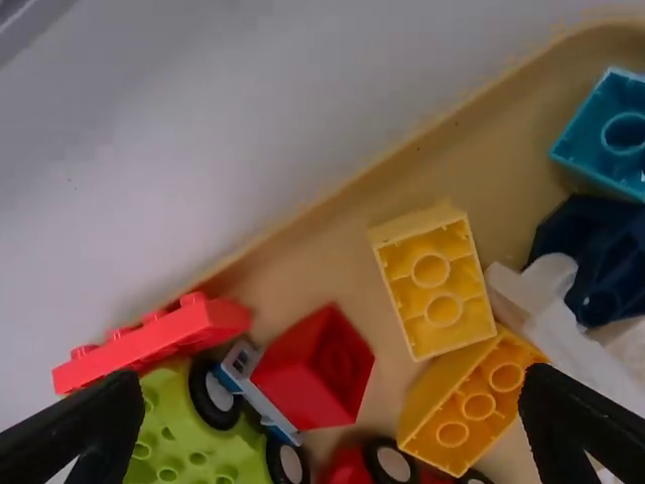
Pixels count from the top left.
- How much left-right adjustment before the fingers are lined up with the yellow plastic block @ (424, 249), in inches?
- 1.2 inches right.
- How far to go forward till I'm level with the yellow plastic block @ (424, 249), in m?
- 0.048 meters.
